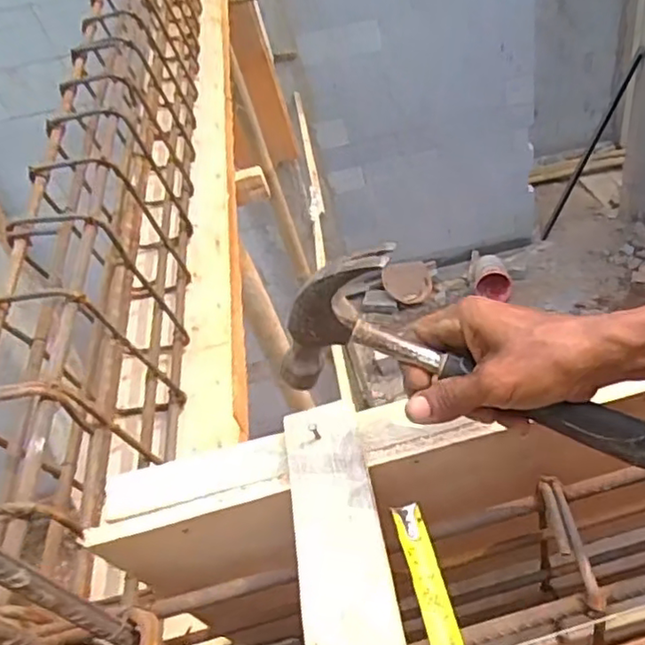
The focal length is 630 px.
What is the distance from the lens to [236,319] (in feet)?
3.45

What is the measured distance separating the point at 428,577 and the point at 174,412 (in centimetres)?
56.6

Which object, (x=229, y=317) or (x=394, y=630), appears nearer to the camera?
(x=394, y=630)

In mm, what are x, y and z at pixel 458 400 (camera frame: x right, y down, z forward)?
(79, 46, 351)

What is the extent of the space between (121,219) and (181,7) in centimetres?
80.9

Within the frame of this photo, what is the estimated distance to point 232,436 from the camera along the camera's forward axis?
2.881 ft

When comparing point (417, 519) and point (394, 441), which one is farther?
point (394, 441)

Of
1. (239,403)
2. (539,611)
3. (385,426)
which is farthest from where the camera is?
(239,403)

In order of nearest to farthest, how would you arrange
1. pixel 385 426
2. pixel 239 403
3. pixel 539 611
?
pixel 539 611
pixel 385 426
pixel 239 403

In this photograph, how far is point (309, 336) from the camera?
384 mm

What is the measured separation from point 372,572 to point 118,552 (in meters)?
0.19

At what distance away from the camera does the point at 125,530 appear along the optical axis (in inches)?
17.84

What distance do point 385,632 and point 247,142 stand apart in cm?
218.3

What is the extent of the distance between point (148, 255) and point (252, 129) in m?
1.37

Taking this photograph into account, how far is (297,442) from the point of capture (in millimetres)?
447

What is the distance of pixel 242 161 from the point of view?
7.785ft

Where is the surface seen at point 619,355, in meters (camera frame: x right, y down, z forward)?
(0.164, 0.018, 0.322)

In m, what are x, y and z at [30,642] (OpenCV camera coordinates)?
(-0.184, 0.211, 0.446)

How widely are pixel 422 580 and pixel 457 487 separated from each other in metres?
0.13

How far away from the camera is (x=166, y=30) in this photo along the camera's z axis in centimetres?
154.5

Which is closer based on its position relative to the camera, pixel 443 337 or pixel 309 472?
pixel 443 337

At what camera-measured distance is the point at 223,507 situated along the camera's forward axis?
44.7cm

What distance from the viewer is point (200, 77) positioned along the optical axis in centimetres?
157.4
